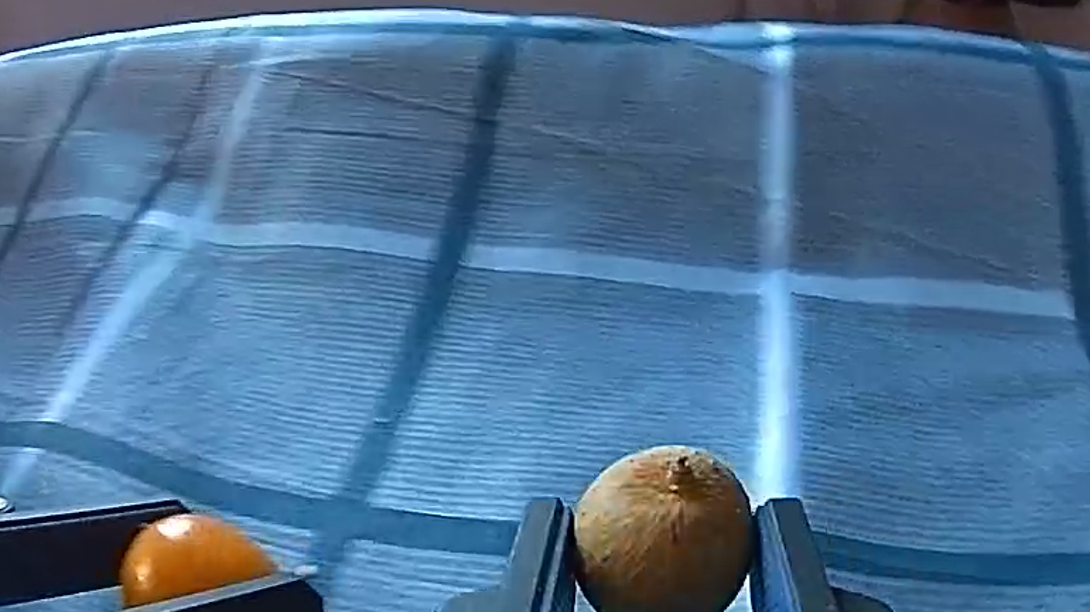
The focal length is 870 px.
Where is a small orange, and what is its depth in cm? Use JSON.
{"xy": [185, 553], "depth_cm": 14.8}
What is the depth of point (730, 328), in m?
0.252
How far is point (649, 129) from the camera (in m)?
0.294
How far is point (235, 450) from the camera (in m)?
0.212
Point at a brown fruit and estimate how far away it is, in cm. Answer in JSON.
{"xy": [663, 527], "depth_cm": 10.6}
